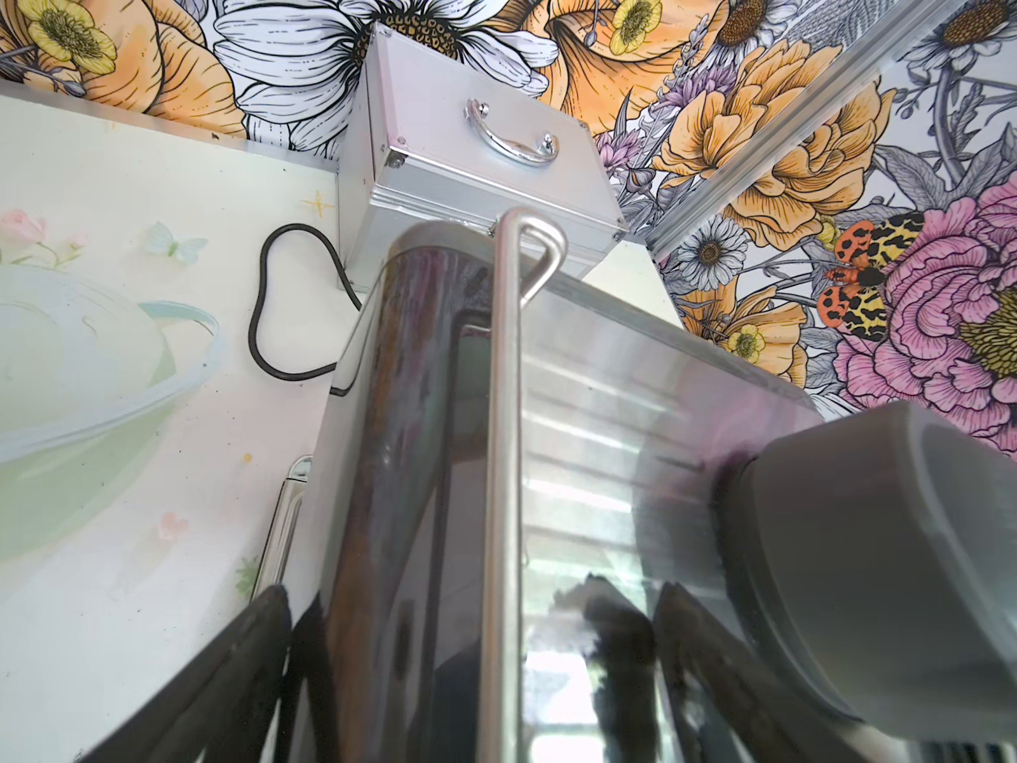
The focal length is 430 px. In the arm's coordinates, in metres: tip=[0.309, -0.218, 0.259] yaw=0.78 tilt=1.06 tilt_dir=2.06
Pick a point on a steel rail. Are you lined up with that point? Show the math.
Steel rail: pixel (504, 461)
Where the gripper would land if lowered straight down: (307, 625)
Error right in the picture ≈ -0.010 m, ignoring height (the point only appears right of the landing spot because of the viewpoint)
Error up in the picture ≈ 0.023 m
Picture right, in the arm's axes = (cos(yaw), sin(yaw)) = (cos(0.78), sin(0.78)) = (0.711, 0.703)
Picture up, in the arm's axes = (-sin(yaw), cos(yaw)) = (-0.703, 0.711)
Move = error right × picture right + error up × picture up = -0.010 × (0.711, 0.703) + 0.023 × (-0.703, 0.711) = (-0.023, 0.009) m
Goal = tip + move = (0.309, -0.218) + (-0.023, 0.009) = (0.286, -0.209) m
Length of the move = √((-0.023)² + 0.009²) = 0.025 m
Lined up (within 0.02 m)? 0.025 ≥ 0.02, so no
